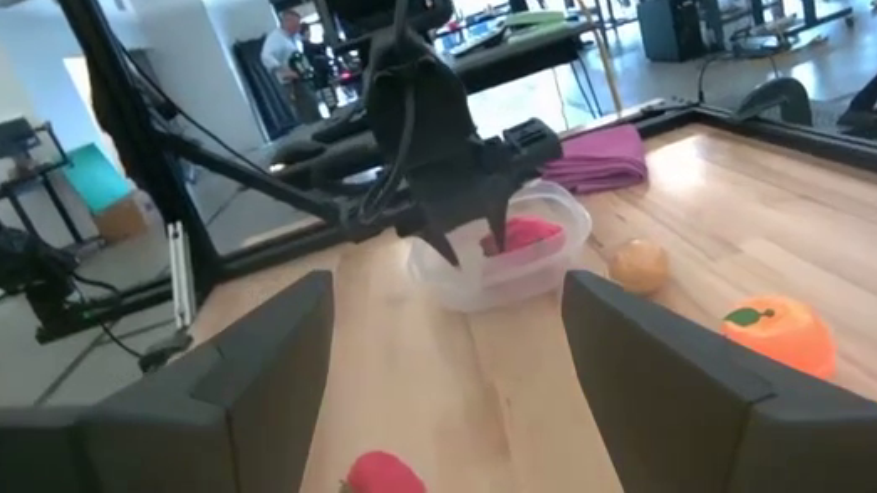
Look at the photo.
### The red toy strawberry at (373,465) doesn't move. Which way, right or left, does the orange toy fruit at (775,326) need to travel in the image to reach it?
left

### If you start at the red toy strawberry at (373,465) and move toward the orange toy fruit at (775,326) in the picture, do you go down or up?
up

